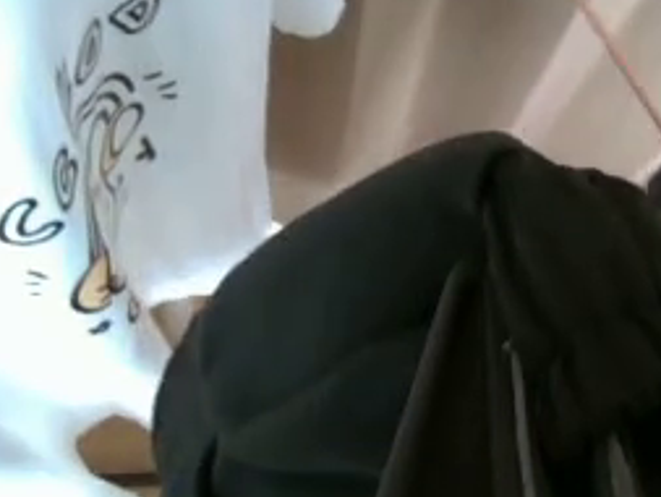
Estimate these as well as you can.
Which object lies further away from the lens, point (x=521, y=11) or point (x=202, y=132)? Point (x=521, y=11)
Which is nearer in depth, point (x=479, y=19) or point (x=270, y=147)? Point (x=479, y=19)
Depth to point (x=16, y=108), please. ~40.0 cm
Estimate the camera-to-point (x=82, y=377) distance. ~65.8 cm
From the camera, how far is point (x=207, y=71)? ~60.7 cm
